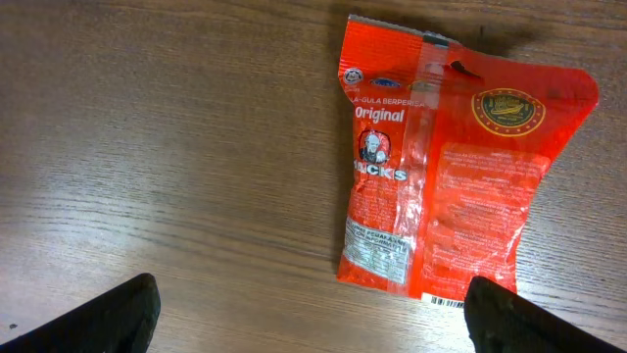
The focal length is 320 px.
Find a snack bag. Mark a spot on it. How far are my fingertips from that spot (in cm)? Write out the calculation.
Where the fingertips would meet: pixel (309, 292), depth ≈ 9.5 cm
Snack bag: pixel (468, 117), depth ≈ 13.9 cm
Ahead = object depth - fingertip depth = 13.9 - 9.5 = 4.4 cm
Right of the fingertips ≈ 7.0 cm
Down from the fingertips ≈ -6.0 cm
Distance = √(ahead² + right² + down²) = √(4.4² + 7.0² + (-6.0)²) = 10.2 cm
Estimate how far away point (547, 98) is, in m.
0.138
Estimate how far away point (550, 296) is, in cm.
21.2
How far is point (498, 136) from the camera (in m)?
0.136
